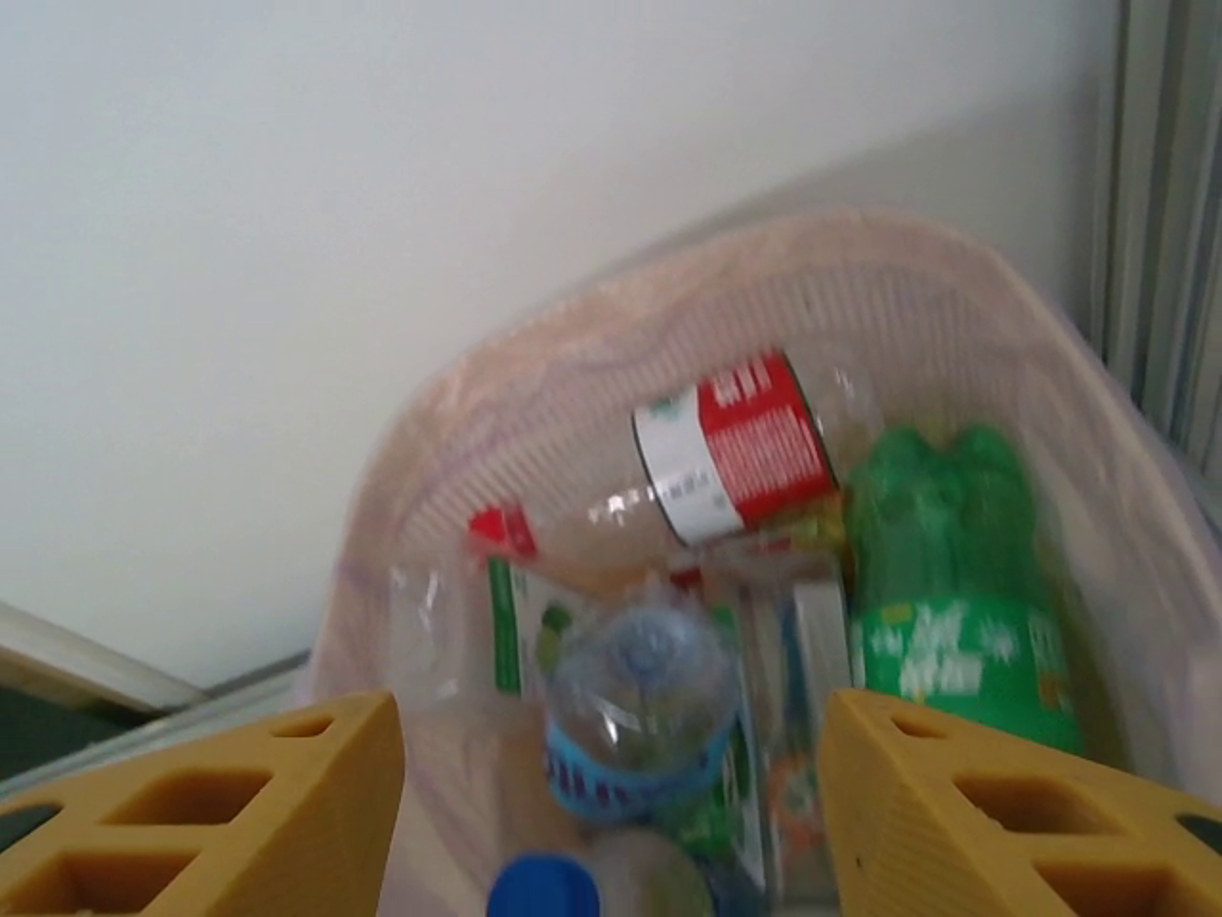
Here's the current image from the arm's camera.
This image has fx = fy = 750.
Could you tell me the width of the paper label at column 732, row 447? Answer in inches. Approximately 2.5 in
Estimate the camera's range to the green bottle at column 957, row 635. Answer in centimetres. Approximately 21.1 cm
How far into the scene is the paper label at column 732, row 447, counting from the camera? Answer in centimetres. Approximately 28.2 cm
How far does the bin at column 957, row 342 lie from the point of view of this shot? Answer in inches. Approximately 9.6 in
